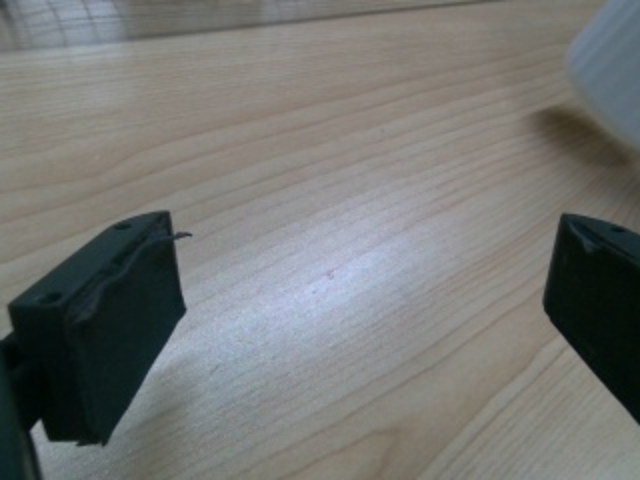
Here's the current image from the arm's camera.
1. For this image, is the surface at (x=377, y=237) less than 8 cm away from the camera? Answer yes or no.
no
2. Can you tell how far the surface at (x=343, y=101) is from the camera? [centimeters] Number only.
20.9
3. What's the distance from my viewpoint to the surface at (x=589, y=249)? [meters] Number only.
0.083
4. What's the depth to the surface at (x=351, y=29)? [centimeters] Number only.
24.5
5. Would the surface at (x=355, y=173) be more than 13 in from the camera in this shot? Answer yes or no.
no
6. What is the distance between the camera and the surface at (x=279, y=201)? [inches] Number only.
6.6
